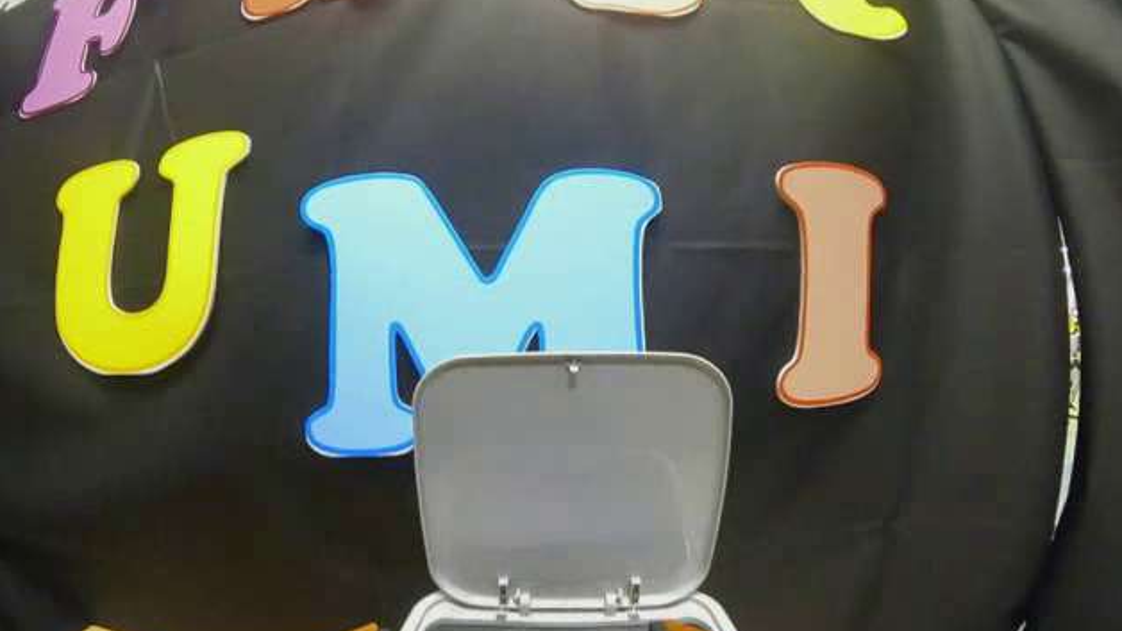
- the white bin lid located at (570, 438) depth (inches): 12.8
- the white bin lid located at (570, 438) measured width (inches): 7.3
